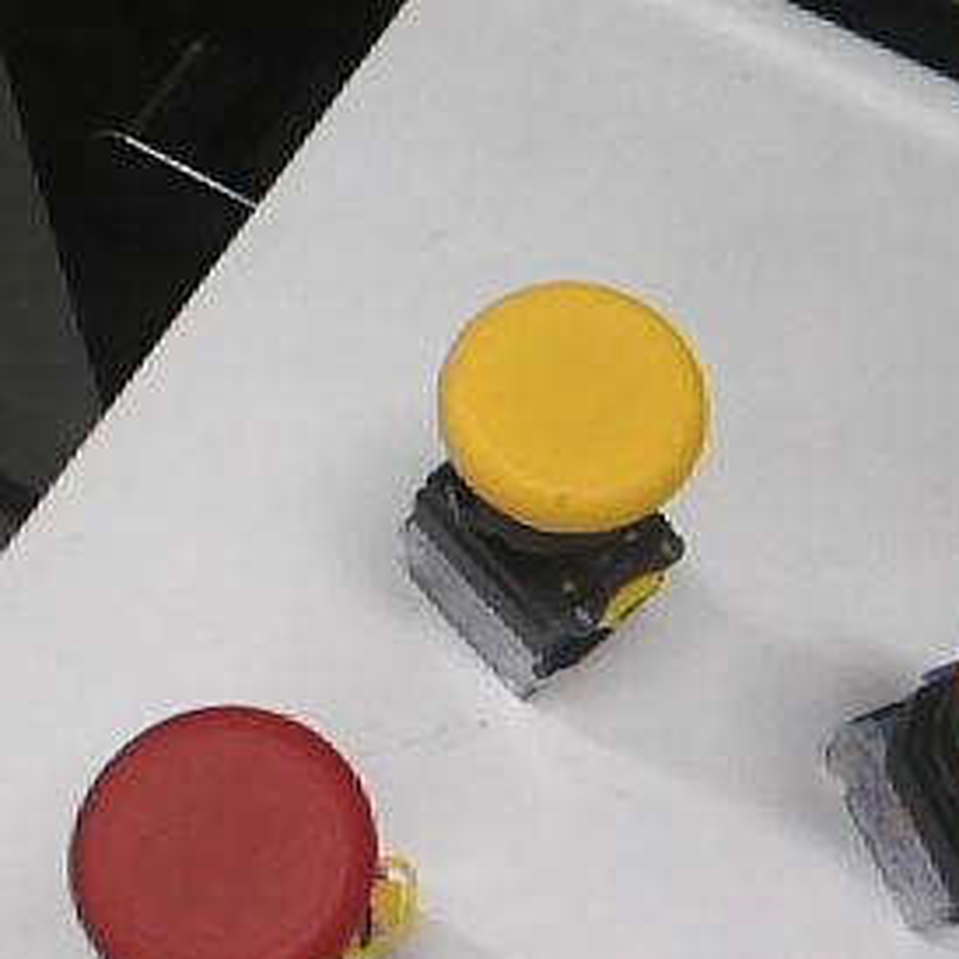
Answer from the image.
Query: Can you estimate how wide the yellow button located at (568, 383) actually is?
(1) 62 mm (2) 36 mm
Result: 2
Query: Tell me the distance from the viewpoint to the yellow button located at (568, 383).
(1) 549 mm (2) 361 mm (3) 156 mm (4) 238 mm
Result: 4
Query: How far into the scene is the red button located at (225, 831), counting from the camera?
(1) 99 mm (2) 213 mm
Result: 2
